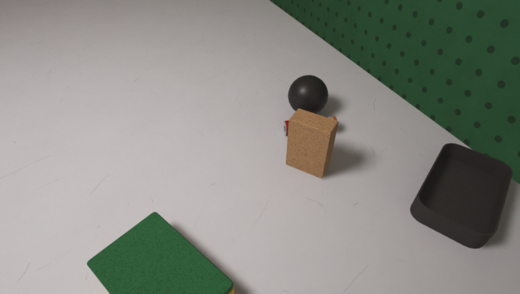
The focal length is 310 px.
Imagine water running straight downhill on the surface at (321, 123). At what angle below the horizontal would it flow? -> about 0°
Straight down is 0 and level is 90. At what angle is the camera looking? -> about 47°
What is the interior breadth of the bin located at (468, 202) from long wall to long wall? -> about 0.069m
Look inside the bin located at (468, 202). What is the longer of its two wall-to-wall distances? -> about 0.116m
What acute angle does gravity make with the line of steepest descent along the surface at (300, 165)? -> about 0°
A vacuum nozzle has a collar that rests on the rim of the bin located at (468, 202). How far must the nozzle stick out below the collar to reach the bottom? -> about 0.022m
